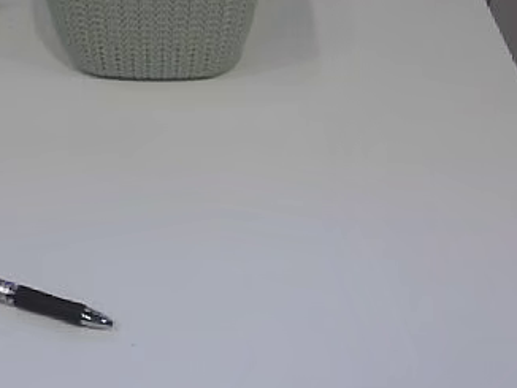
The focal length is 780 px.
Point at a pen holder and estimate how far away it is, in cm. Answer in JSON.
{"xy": [137, 18], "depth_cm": 50.1}
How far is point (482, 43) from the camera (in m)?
0.613
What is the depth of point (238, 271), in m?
0.447
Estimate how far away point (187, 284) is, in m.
0.438
